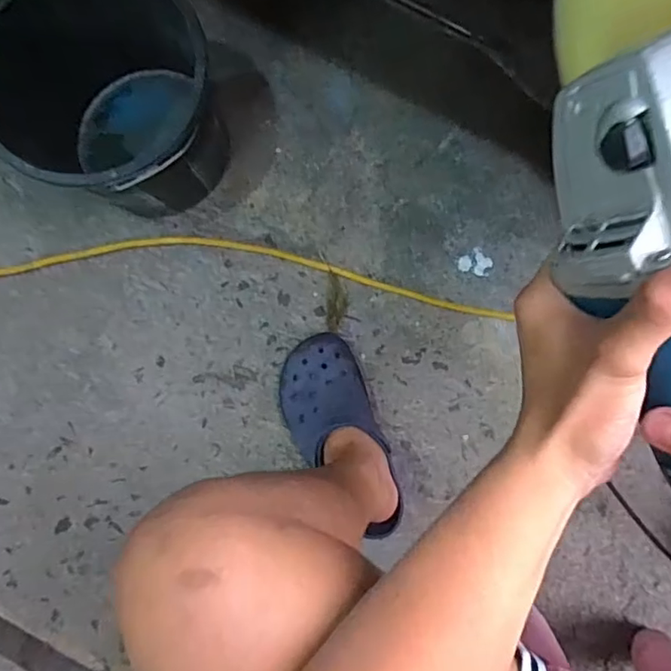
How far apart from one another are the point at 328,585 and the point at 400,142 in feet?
2.299

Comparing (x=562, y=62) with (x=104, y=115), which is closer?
(x=562, y=62)

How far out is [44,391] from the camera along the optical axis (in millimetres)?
879

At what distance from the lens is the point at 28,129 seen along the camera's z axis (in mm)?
781

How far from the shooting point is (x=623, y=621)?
2.496 ft

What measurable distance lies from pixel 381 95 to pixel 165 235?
1.298ft

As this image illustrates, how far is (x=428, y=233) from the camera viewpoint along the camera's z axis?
0.859 meters

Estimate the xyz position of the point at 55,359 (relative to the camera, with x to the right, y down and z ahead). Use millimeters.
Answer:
(-419, 36, 886)

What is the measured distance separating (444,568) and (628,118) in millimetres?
224

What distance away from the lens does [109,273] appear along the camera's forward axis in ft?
2.943

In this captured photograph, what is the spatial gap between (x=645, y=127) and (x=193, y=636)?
1.061 ft

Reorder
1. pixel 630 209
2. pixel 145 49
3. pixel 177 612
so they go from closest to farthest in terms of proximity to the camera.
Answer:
pixel 630 209 < pixel 177 612 < pixel 145 49

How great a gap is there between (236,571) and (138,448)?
1.921 feet

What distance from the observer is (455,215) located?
857mm

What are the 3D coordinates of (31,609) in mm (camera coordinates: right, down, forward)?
(-423, 382, 822)

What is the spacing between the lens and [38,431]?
0.872 m

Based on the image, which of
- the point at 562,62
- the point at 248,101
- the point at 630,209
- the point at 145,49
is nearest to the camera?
the point at 630,209

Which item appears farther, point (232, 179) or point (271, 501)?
point (232, 179)

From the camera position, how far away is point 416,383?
2.757 ft

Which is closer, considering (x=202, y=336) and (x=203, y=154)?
(x=203, y=154)

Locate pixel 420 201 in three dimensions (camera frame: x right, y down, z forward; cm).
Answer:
(13.0, -20.3, 86.2)

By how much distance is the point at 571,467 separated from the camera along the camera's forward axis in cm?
27.1

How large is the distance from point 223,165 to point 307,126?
5.62 inches
